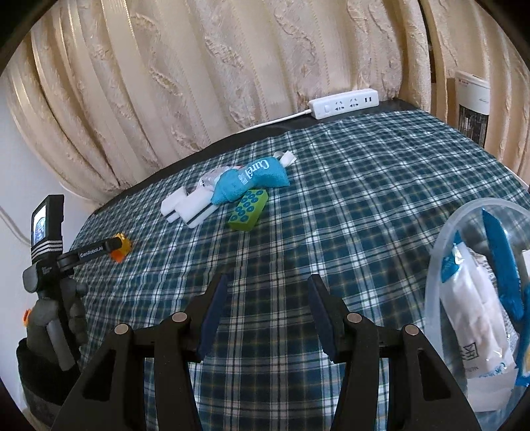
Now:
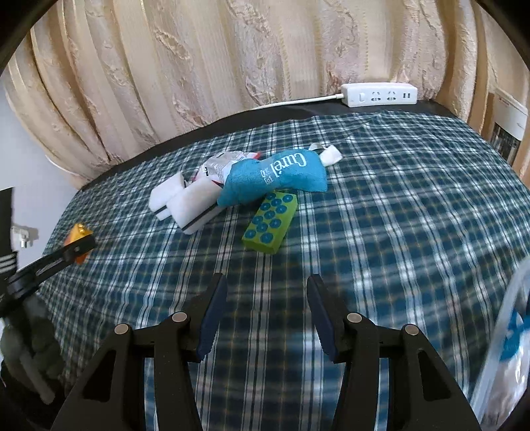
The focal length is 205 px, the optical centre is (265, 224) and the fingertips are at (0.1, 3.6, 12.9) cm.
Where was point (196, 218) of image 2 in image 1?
[197, 214]
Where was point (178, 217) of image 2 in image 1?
[183, 215]
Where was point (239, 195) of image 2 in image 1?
[226, 195]
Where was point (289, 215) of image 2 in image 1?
[260, 204]
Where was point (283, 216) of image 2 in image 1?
[255, 204]
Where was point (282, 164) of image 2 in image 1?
[252, 169]
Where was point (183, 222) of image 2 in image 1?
[187, 218]
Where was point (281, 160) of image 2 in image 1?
[252, 167]
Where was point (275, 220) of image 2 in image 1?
[250, 207]
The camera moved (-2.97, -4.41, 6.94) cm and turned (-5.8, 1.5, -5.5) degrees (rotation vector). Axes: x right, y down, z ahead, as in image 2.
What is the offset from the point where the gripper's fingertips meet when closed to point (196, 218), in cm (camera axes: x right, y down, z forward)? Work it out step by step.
Match in image 1: (197, 214)
Lens distortion: small
Without the rotation = (197, 214) rotated by (5.8, -1.5, 5.5) degrees = (192, 186)
Parallax in y = 186 - 218 = -32 px
Pixels from centre = 186 - 224 = -38 px
Depth = (focal length × move down - pixels from centre × move ahead) / parallax = (205 × (-4.41) - (-38) × 6.94) / (-32) = (-904.05 - (-263.72)) / (-32) = -640.33 / (-32) = 20.0 cm
Right of the camera ≈ -7.0 cm
Down from the camera ≈ -0.7 cm
Offset = (right, down, depth) - fingertips = (-7.0, -0.7, 20.0) - (0.1, 3.6, 12.9) = (-7.1, -4.3, 7.1) cm
Between the fingers? no
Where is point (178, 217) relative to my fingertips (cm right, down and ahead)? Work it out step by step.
Match in image 1: (183, 215)
Lens distortion: too large to triangulate
Estimated depth ≈ 19.1 cm
Right of the camera ≈ -8.7 cm
Down from the camera ≈ -0.7 cm
Offset = (right, down, depth) - fingertips = (-8.7, -0.7, 19.1) - (0.1, 3.6, 12.9) = (-8.8, -4.3, 6.2) cm
Between the fingers? no
